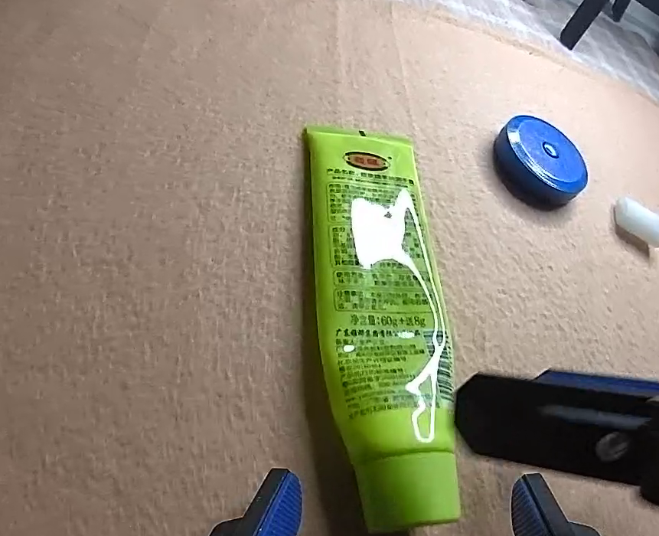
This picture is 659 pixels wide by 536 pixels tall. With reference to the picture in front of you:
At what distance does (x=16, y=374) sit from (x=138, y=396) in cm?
4.3

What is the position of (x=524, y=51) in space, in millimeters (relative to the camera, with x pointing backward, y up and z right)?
(-279, 153, 123)

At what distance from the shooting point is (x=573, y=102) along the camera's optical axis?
0.266 m

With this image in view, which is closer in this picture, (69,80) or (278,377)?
(278,377)

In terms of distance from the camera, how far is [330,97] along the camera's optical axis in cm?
20.5

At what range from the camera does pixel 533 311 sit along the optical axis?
6.96 inches

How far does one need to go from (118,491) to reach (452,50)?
26.8cm

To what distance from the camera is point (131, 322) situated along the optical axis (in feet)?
0.456

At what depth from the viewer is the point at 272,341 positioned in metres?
0.146

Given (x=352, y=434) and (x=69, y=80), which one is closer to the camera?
(x=352, y=434)

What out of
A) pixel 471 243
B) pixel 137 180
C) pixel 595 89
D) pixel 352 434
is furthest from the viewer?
pixel 595 89

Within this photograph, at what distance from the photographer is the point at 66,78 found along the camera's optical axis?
18.0 centimetres

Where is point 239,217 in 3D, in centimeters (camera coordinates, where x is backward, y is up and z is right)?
(-16.5, 1.8, -3.2)

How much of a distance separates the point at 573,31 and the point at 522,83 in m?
0.116

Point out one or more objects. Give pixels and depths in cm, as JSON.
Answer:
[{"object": "tan mat", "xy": [62, 294], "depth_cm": 13.8}, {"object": "green tube", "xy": [381, 307], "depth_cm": 14.5}]

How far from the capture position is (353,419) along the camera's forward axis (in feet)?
0.400

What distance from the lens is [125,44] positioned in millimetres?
197

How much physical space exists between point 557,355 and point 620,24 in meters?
0.457
